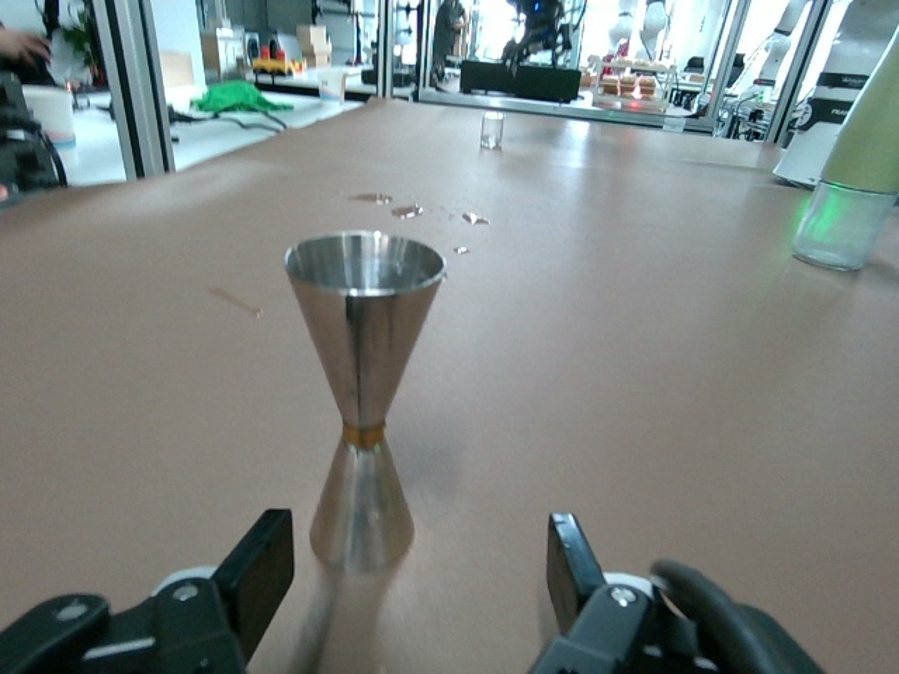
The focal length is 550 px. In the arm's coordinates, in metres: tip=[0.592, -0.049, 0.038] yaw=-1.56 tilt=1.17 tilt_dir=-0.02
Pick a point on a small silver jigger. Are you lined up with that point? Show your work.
Small silver jigger: at (360, 336)
Going straight down, the gripper lands at: (415, 635)
Error right in the picture: about -0.020 m
Error up in the picture: about 0.019 m
Picture right, in the arm's axes = (cos(yaw), sin(yaw)) = (cos(-1.56), sin(-1.56)) = (0.011, -1.000)
Picture up, in the arm's axes = (-sin(yaw), cos(yaw)) = (1.000, 0.011)
Move = error right * picture right + error up * picture up = -0.020 * (0.011, -1.000) + 0.019 * (1.000, 0.011) = (0.019, 0.020) m
Goal = tip + move = (0.592, -0.049) + (0.019, 0.020) = (0.611, -0.029) m
Distance to move = sqrt(0.019^2 + 0.020^2) = 0.028 m
Lined up (within 0.02 m)? 0.028 >= 0.02, so no
